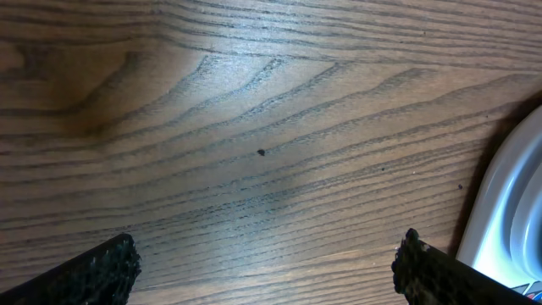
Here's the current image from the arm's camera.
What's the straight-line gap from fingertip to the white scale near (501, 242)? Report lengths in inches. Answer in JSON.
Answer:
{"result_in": 8.0}
